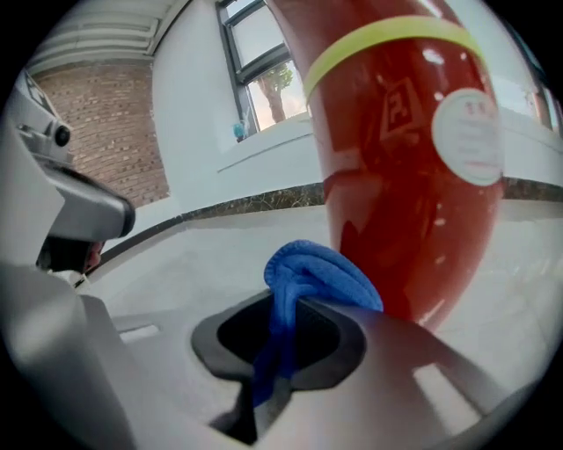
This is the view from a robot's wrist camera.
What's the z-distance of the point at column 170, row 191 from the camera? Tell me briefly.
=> Close to 1254 millimeters.
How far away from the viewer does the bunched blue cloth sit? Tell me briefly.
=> About 93 millimeters.
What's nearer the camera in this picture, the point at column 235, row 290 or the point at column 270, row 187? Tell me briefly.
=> The point at column 235, row 290.
